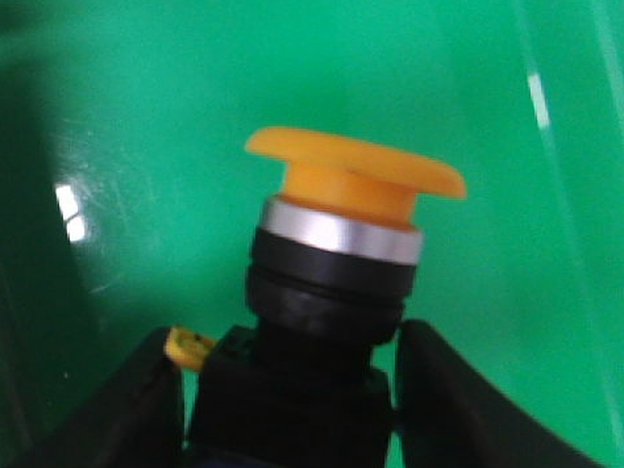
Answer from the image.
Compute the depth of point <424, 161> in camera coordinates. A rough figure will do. Roughly 10 cm from the viewpoint.
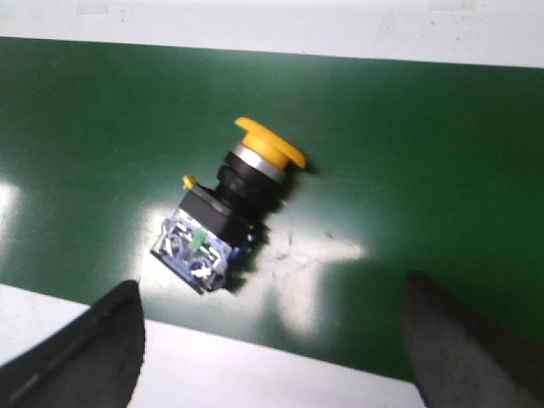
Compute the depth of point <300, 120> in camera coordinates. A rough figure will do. Roughly 22 cm from the viewpoint.
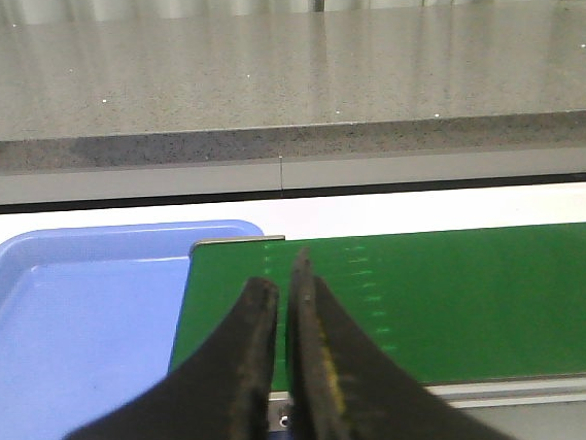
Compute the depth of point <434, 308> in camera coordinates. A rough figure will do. Roughly 35 cm from the viewpoint.
